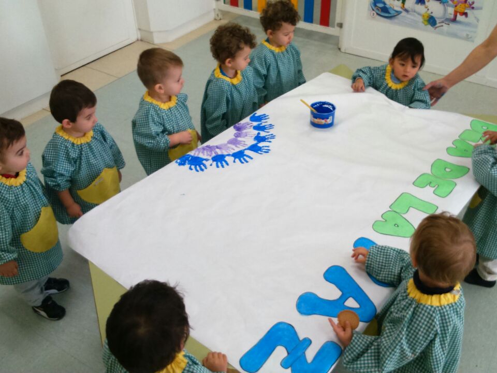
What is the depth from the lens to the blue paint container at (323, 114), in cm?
204.1
